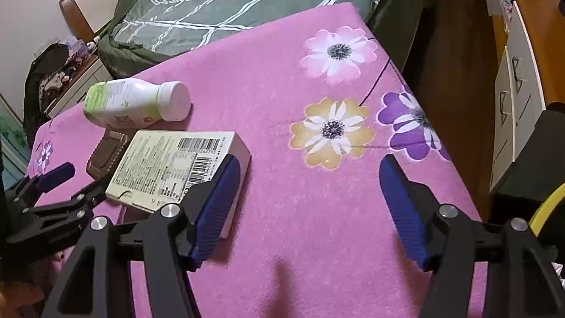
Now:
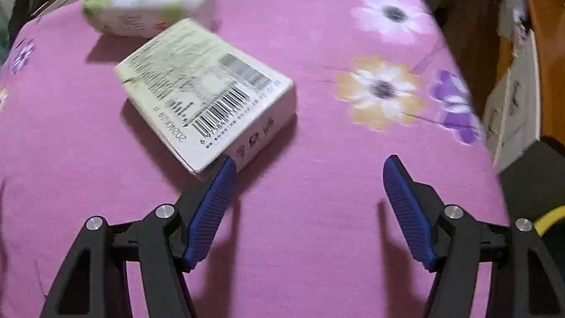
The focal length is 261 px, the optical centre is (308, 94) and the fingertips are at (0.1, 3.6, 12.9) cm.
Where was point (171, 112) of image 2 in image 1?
[165, 197]
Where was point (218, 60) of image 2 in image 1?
[178, 146]
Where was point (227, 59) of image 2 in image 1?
[184, 142]
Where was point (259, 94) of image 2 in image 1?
[217, 153]
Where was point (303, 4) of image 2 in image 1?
[258, 69]
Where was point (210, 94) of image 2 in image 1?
[184, 170]
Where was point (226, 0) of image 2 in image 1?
[193, 85]
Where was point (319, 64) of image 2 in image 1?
[277, 121]
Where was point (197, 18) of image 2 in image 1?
[171, 108]
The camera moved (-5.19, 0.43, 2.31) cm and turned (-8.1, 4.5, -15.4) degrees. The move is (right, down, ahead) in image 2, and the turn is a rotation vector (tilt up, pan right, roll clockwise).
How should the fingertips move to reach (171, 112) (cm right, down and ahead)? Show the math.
Match in image 1: (165, 197)
Lens distortion: too large to triangulate
Depth by eye ≈ 12.6 cm
Right of the camera ≈ -7.3 cm
Down from the camera ≈ 1.0 cm
From the fingertips = (right, down, depth) - fingertips = (-7.3, 1.0, 12.6) - (0.1, 3.6, 12.9) = (-7.4, -2.6, -0.3) cm
If I closed now, would that point be between the fingertips? no
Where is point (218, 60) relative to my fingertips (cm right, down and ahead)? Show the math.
Match in image 1: (178, 146)
Lens distortion: too large to triangulate
Depth by eye ≈ 15.0 cm
Right of the camera ≈ -5.4 cm
Down from the camera ≈ -2.0 cm
From the fingertips = (right, down, depth) - fingertips = (-5.4, -2.0, 15.0) - (0.1, 3.6, 12.9) = (-5.5, -5.6, 2.1) cm
If I closed now, would that point be between the fingertips? no
